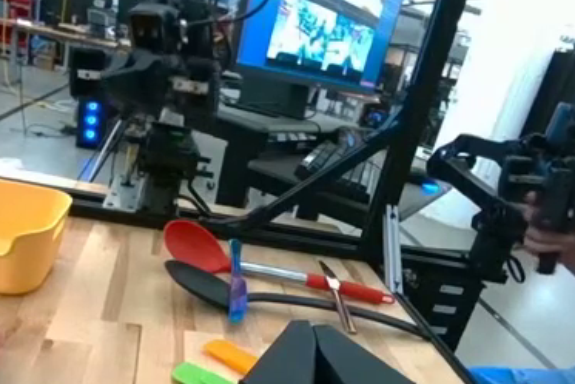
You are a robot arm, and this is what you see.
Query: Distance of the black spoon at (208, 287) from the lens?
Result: 489 millimeters
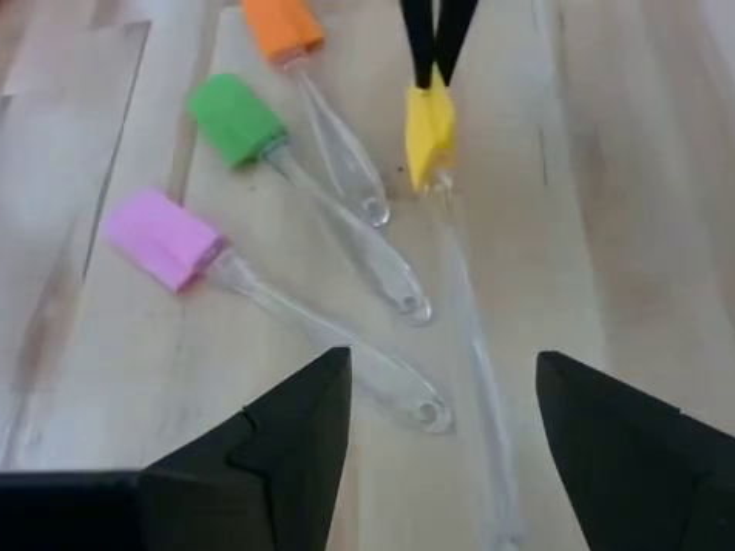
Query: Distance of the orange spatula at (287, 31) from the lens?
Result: 261 millimeters
